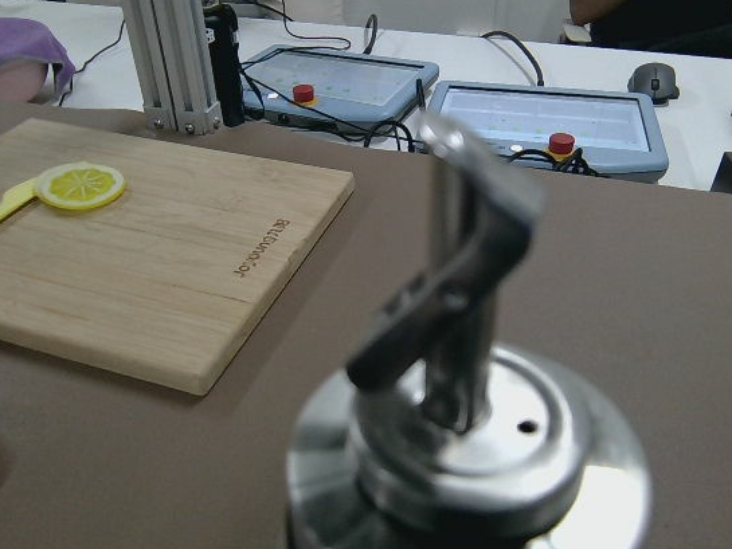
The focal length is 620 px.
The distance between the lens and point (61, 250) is 421 mm.
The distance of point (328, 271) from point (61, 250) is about 179 mm.
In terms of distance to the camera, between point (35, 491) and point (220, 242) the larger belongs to point (220, 242).
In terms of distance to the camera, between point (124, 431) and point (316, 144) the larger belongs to point (316, 144).
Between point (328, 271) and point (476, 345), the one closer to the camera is point (476, 345).
